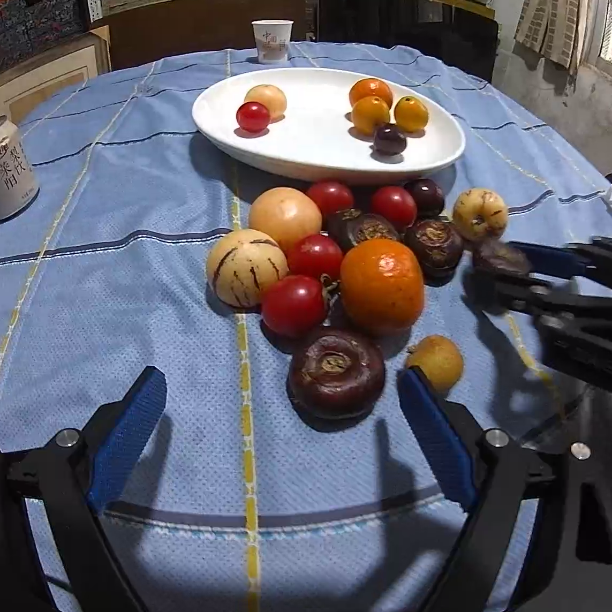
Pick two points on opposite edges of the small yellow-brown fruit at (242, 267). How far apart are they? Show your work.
Real span ≈ 4.0 cm
Opposite edges: (217, 295), (271, 237)
Span in the image = √((271 - 217)² + (295 - 237)²) = 79 px
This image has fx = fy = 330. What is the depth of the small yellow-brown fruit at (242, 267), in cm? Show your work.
Depth = focal length · real span / span in the image = 330 · 4.0 / 79 = 16.7 cm
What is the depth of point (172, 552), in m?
0.09
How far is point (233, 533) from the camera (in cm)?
10.1
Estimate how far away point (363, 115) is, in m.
0.26
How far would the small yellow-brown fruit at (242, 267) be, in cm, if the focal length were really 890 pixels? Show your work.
Depth = focal length · real span / span in the image = 890 · 4.0 / 79 = 45.1 cm
